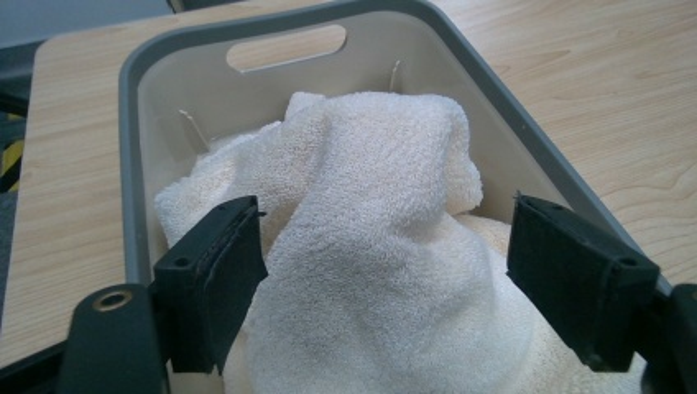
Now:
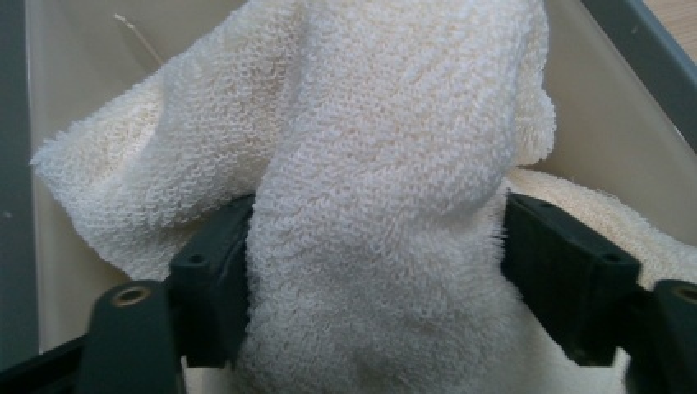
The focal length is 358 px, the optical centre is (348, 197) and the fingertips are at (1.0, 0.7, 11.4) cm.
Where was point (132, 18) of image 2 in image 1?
[191, 112]
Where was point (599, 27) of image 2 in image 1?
[505, 124]
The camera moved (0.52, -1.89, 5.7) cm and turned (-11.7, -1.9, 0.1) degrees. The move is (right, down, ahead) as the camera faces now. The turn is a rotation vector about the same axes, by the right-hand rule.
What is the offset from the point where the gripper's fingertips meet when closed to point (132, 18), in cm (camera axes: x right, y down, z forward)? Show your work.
Match in image 1: (191, 112)
Lens distortion: small
Corrected for the turn = (191, 112) rotated by (11.7, 1.9, -0.1) degrees = (194, 32)
Parallax in x = 194 - 132 = 62 px
Pixels from centre = 194 - 348 = -154 px
Depth = (focal length · move right - pixels from centre · move ahead) / parallax = (358 · 0.52 - (-154) · 5.7) / 62 = (186.16 - (-877.8)) / 62 = 1063.96 / 62 = 17.2 cm
Right of the camera ≈ -10.6 cm
Down from the camera ≈ -8.7 cm
From the fingertips = (right, down, depth) - fingertips = (-10.6, -8.7, 17.2) - (1.0, 0.7, 11.4) = (-11.6, -9.4, 5.8) cm
Between the fingers? no
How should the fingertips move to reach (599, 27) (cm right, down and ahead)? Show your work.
Match in image 1: (505, 124)
Lens distortion: small
Corrected for the turn = (505, 124) rotated by (11.7, 1.9, -0.1) degrees = (530, 41)
Parallax in x = 530 - 599 = -69 px
Pixels from centre = 530 - 348 = 182 px
Depth = (focal length · move right - pixels from centre · move ahead) / parallax = (358 · 0.52 - 182 · 5.7) / (-69) = (186.16 - 1037.4) / (-69) = -851.24 / (-69) = 12.3 cm
Right of the camera ≈ 8.7 cm
Down from the camera ≈ -6.0 cm
From the fingertips = (right, down, depth) - fingertips = (8.7, -6.0, 12.3) - (1.0, 0.7, 11.4) = (7.7, -6.7, 0.9) cm
Between the fingers? no
